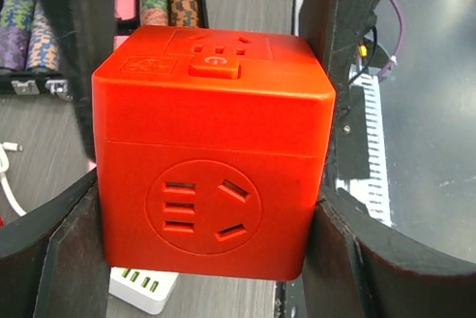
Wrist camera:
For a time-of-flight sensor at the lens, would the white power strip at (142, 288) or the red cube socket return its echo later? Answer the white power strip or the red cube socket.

The red cube socket

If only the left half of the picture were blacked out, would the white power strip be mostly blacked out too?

Yes

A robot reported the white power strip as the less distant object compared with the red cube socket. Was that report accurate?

Yes

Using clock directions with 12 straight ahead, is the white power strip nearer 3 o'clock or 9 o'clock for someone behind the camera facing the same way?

9 o'clock

